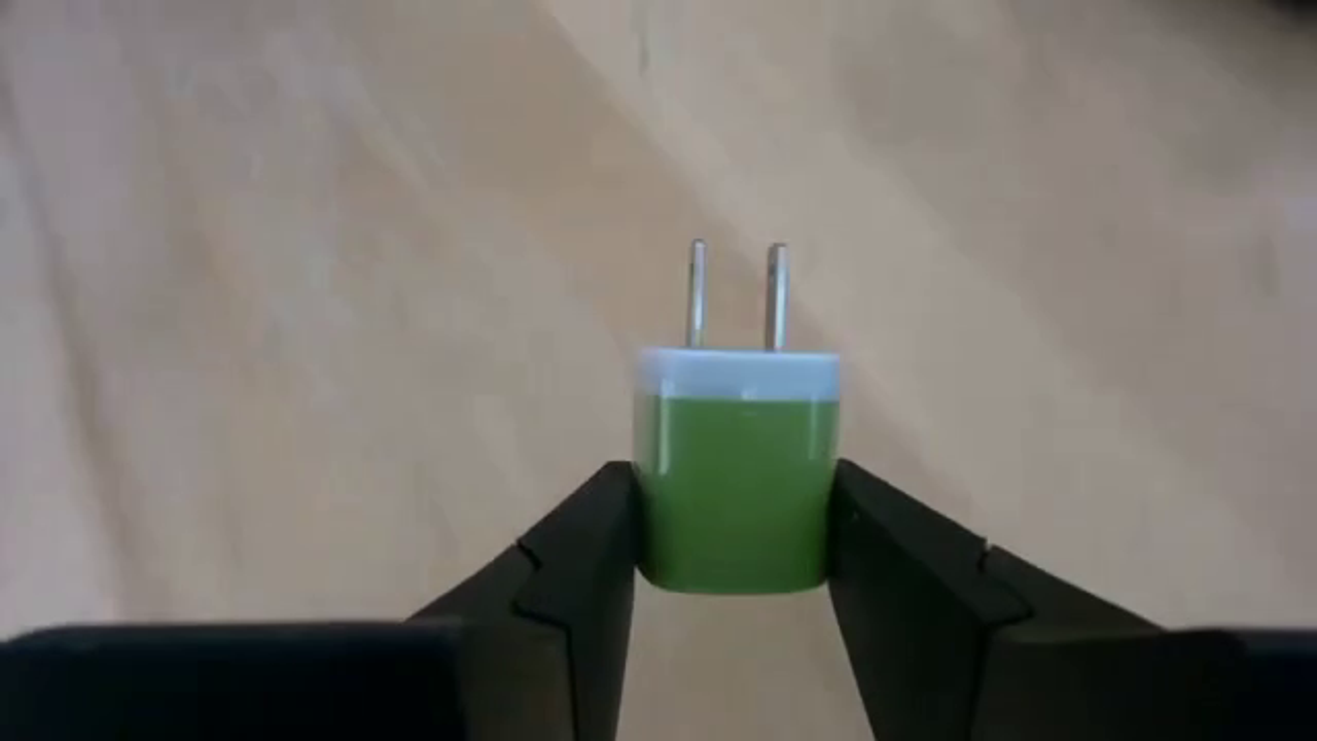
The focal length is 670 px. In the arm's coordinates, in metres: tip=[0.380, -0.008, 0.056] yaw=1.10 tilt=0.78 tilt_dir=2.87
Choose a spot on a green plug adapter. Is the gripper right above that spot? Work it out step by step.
Green plug adapter: at (735, 480)
Where the gripper would land: (725, 487)
Error right in the image ≈ 0.003 m
Error up in the image ≈ -0.003 m
Image right, in the arm's axes = (cos(yaw), sin(yaw)) = (cos(1.10), sin(1.10)) = (0.454, 0.891)
Image up, in the arm's axes = (-sin(yaw), cos(yaw)) = (-0.891, 0.454)
Move = error right * image right + error up * image up = 0.003 * (0.454, 0.891) + (-0.003) * (-0.891, 0.454) = (0.004, 0.001) m
New position = tip + move = (0.380, -0.008) + (0.004, 0.001) = (0.384, -0.007) m
Length of the move = sqrt(0.004^2 + 0.001^2) = 0.004 m
Lined up (within 0.02 m)? 0.004 < 0.02, so yes
